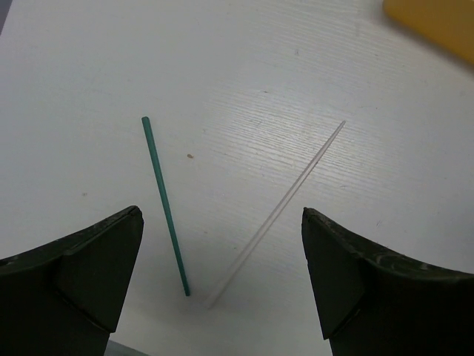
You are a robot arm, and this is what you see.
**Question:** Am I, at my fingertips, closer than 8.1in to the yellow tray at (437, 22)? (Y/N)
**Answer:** N

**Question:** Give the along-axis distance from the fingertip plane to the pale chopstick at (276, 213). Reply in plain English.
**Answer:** 3in in the pointing direction.

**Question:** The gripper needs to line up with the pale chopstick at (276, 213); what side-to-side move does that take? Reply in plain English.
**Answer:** Roughly 2in to the right for the pale chopstick at (276, 213).

